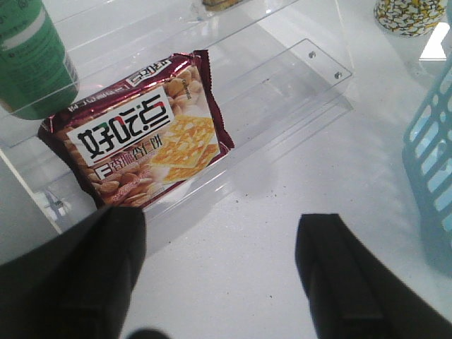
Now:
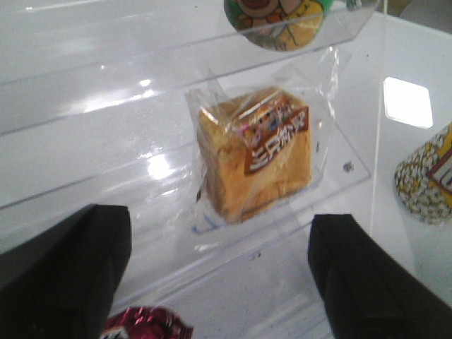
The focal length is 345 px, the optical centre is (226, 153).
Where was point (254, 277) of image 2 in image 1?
[265, 95]
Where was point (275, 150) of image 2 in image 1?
out of view
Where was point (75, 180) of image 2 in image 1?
[114, 62]
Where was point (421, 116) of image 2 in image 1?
out of view
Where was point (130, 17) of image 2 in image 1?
out of view
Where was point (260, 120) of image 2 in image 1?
out of view
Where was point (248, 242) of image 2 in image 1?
[255, 76]
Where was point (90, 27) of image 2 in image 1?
out of view
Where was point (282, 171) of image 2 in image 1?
out of view
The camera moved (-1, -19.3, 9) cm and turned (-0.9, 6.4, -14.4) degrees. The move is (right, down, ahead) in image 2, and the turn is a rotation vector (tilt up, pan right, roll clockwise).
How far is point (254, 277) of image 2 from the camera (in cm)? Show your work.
Same point in image 1: (265, 95)
Lens distortion: small
Corrected for the turn = (265, 95) rotated by (0.9, -6.4, 14.4) degrees = (241, 97)
Disparity in y = 97 - 277 = -180 px
Pixels from centre = 97 - 153 = -56 px
Depth = (focal length * move down - pixels from centre * move ahead) / disparity = (345 * (-19.3) - (-56) * 9) / (-180) = (-6658.5 - (-504)) / (-180) = -6154.5 / (-180) = 34.2 cm
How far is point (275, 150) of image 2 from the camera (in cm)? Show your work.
Same point in image 1: out of view, so can't triangulate
Estimated depth ≈ 21.6 cm
